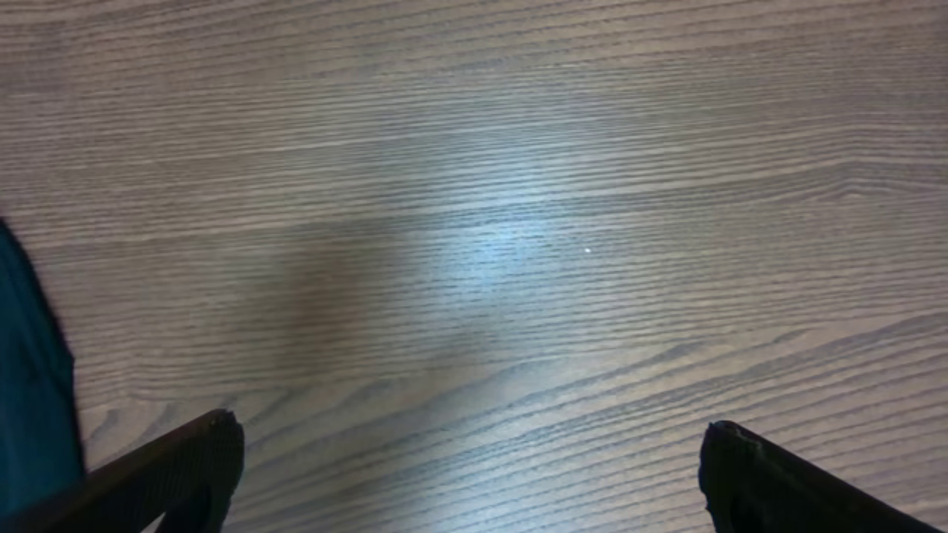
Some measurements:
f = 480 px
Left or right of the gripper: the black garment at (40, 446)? Left.
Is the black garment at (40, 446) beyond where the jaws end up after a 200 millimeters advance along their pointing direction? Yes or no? No.
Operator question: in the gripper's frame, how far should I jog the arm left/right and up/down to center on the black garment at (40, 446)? Left 227 millimeters / down 121 millimeters.
